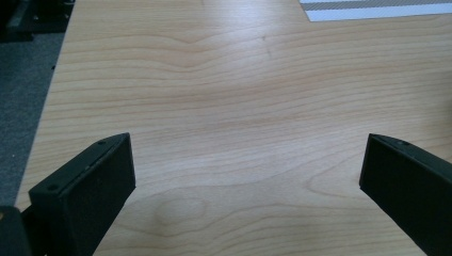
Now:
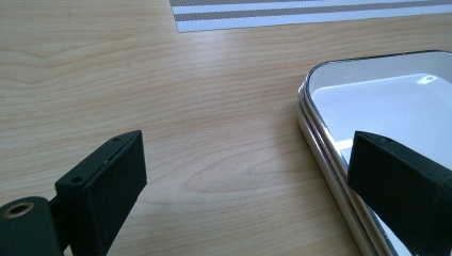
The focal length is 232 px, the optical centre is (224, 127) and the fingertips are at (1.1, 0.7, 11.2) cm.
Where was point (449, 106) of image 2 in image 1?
out of view
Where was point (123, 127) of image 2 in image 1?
[280, 115]
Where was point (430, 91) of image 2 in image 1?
out of view
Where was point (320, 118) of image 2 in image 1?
out of view
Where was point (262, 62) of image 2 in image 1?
[405, 55]
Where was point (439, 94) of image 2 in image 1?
out of view
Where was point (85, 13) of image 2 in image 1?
[217, 1]
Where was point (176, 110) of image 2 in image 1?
[328, 101]
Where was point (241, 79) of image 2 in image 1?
[387, 72]
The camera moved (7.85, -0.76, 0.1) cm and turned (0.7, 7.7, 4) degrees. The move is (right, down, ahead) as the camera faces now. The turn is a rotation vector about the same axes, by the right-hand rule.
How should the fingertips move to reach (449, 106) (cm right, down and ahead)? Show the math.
Match in image 1: out of view, so can't triangulate
Depth ≈ 18.3 cm
Right of the camera ≈ 17.9 cm
Down from the camera ≈ -1.7 cm
From the fingertips = (right, down, depth) - fingertips = (17.9, -1.7, 18.3) - (1.1, 0.7, 11.2) = (16.8, -2.4, 7.1) cm
Would the fingertips close on that exact spot? no
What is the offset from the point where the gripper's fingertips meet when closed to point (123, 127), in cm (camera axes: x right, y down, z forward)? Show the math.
Match in image 1: (280, 115)
Lens distortion: small
Corrected for the turn = (280, 115) rotated by (-0.7, -7.7, -4) degrees = (247, 115)
Parallax in x = 247 - 123 = 124 px
Pixels from centre = 247 - 224 = 23 px
Depth = (focal length × move right - pixels from centre × move ahead) / parallax = (232 × 7.85 - 23 × 0.1) / 124 = (1821.2 - 2.3) / 124 = 1818.9 / 124 = 14.7 cm
Right of the camera = (x - centre x) × depth / focal length = (123 - 224) × 14.7 / 232 = -6.4 cm
Down from the camera = (y - centre y) × depth / focal length = (127 - 127) × 14.7 / 232 = 0.0 cm
From the fingertips = (right, down, depth) - fingertips = (-6.4, 0.0, 14.7) - (1.1, 0.7, 11.2) = (-7.5, -0.7, 3.5) cm
Would the fingertips close on that exact spot? no
